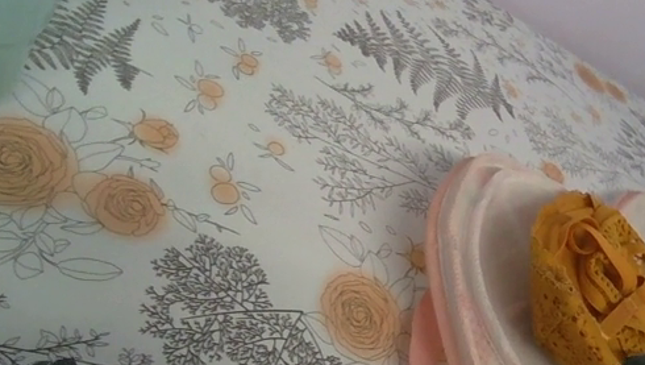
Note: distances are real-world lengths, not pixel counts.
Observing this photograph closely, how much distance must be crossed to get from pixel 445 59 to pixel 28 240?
31.8cm

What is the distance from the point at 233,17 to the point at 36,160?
0.489 feet

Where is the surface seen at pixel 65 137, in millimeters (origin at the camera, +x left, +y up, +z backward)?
(98, 17, -219)

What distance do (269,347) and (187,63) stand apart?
0.143 meters

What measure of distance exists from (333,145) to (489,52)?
0.773ft

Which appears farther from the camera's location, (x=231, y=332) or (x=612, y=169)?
(x=612, y=169)

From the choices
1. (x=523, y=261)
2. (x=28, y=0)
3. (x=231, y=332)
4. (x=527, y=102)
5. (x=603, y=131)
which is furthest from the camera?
(x=603, y=131)

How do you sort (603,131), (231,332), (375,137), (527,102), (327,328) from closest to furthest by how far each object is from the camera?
(231,332) → (327,328) → (375,137) → (527,102) → (603,131)

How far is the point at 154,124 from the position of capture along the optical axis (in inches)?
9.65

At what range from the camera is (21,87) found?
0.223 meters

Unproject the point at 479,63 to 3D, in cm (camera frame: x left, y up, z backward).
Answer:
(-12.4, 9.4, -44.7)

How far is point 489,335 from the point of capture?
0.742 ft

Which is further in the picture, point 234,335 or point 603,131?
point 603,131

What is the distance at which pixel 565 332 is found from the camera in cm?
24.0

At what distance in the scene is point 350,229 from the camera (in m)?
0.267

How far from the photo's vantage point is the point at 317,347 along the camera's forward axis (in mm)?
221

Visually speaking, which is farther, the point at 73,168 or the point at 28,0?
the point at 73,168

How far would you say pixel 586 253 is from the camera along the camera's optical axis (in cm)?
28.2

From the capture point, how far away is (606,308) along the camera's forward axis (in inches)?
10.99

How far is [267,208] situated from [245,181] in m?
0.016

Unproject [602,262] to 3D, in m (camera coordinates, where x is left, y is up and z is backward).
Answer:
(-0.140, -0.040, -0.281)

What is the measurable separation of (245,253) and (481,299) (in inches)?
3.79

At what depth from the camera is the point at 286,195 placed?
260 mm
